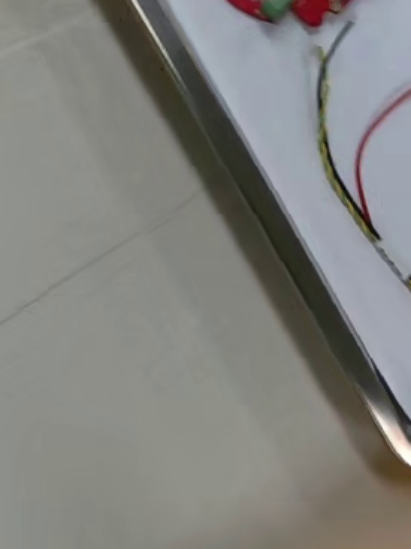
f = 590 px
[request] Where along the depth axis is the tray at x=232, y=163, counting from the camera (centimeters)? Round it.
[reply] Approx. 27 cm
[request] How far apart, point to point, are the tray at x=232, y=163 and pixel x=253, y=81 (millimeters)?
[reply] Approx. 43 mm
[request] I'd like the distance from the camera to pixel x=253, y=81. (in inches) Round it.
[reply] Approx. 11 in
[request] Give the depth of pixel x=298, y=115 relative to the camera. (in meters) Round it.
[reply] Approx. 0.29 m
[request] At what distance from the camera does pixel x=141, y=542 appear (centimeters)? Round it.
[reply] Approx. 27 cm
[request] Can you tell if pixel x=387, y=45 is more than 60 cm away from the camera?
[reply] No
